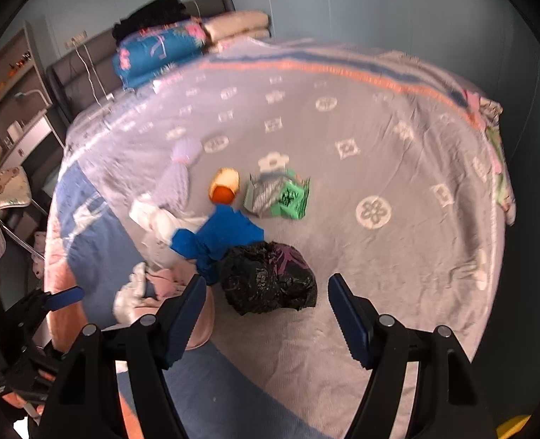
Estimate the camera's range to point (x=219, y=223). Use centimeters. Leave out the unit.
22.3
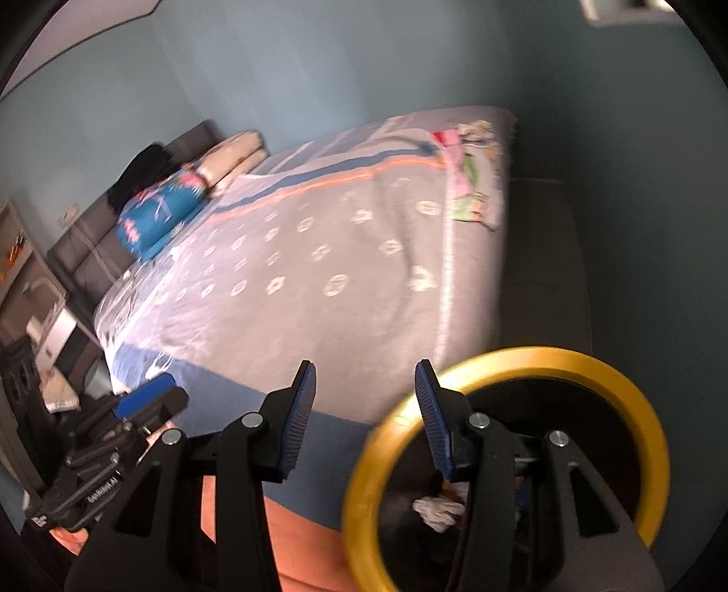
Estimate the camera's range to point (x=480, y=135). Use centimeters. Leave out the unit.
71.1
